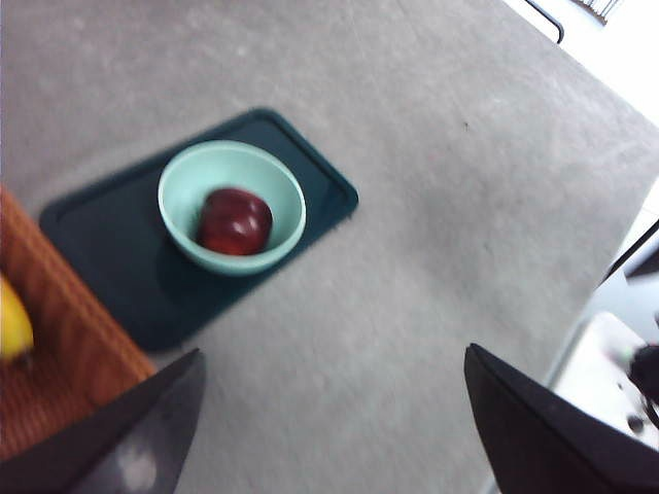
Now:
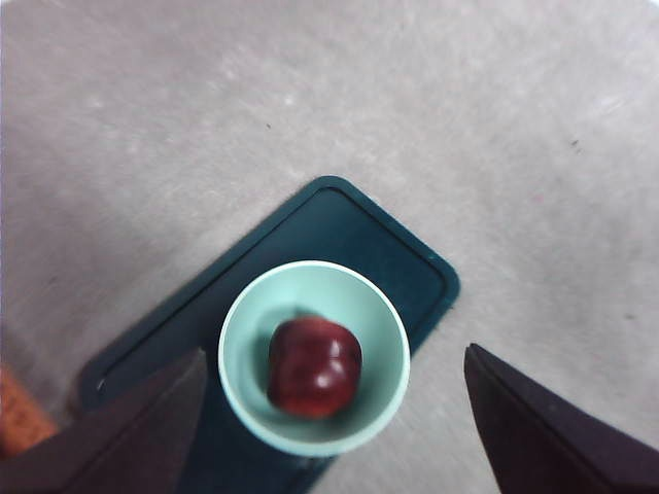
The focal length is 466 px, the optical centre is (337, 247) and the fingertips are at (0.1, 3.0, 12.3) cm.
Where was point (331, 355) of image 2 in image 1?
[249, 211]
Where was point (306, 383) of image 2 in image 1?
[227, 226]
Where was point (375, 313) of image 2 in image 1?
[286, 194]
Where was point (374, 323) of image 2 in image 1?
[285, 203]
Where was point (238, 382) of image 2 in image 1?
[173, 218]
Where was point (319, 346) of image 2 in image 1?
[240, 204]
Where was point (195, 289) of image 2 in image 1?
[144, 168]
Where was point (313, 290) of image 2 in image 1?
[241, 174]
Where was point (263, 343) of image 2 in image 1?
[196, 209]
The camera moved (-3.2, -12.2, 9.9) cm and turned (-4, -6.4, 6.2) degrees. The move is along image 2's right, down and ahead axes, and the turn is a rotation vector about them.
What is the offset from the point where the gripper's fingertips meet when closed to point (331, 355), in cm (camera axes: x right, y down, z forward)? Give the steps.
Match in image 1: (249, 211)
Lens distortion: small
Without the rotation = (249, 211) rotated by (4, 6.4, -6.2) degrees = (296, 186)
Disparity in y = 186 - 355 = -169 px
Pixels from centre = 186 - 247 = -61 px
Depth = (focal length * move down - pixels from centre * move ahead) / disparity = (466 * (-12.2) - (-61) * 9.9) / (-169) = (-5685.2 - (-603.9)) / (-169) = -5081.3 / (-169) = 30.1 cm
Right of the camera = (x - centre x) * depth / focal length = (331 - 337) * 30.1 / 466 = -0.4 cm
Down from the camera = (y - centre y) * depth / focal length = (355 - 247) * 30.1 / 466 = 7.0 cm
From the fingertips = (right, down, depth) - fingertips = (-0.4, 7.0, 30.1) - (0.1, 3.0, 12.3) = (-0.5, 4.0, 17.8) cm
Between the fingers? no
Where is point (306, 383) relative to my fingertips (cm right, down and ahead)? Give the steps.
Match in image 1: (227, 226)
Lens distortion: small
Without the rotation = (227, 226) rotated by (4, 6.4, -6.2) degrees = (277, 203)
Disparity in y = 203 - 383 = -180 px
Pixels from centre = 203 - 247 = -44 px
Depth = (focal length * move down - pixels from centre * move ahead) / disparity = (466 * (-12.2) - (-44) * 9.9) / (-180) = (-5685.2 - (-435.6)) / (-180) = -5249.6 / (-180) = 29.2 cm
Right of the camera = (x - centre x) * depth / focal length = (306 - 337) * 29.2 / 466 = -1.9 cm
Down from the camera = (y - centre y) * depth / focal length = (383 - 247) * 29.2 / 466 = 8.5 cm
From the fingertips = (right, down, depth) - fingertips = (-1.9, 8.5, 29.2) - (0.1, 3.0, 12.3) = (-2.0, 5.5, 16.9) cm
Between the fingers? no
